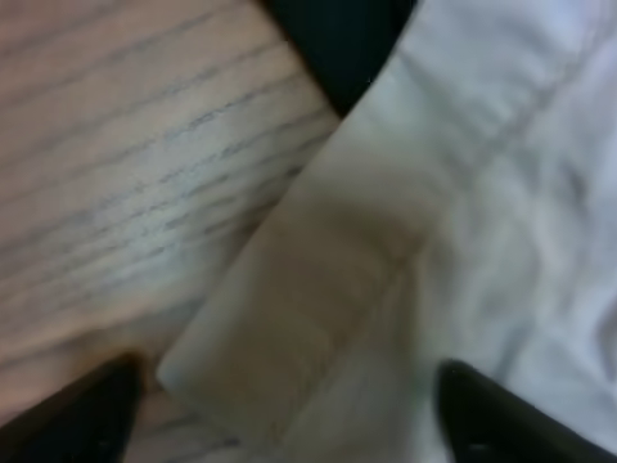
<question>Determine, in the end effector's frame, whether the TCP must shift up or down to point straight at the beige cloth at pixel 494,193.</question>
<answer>up</answer>
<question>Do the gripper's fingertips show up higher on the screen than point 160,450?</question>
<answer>yes</answer>
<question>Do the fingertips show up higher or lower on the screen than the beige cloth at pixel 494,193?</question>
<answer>lower</answer>
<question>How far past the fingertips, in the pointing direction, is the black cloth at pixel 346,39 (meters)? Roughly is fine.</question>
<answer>0.03</answer>
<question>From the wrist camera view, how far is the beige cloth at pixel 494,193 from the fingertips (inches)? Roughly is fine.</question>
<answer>3</answer>
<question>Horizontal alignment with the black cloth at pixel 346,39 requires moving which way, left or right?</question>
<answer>right</answer>
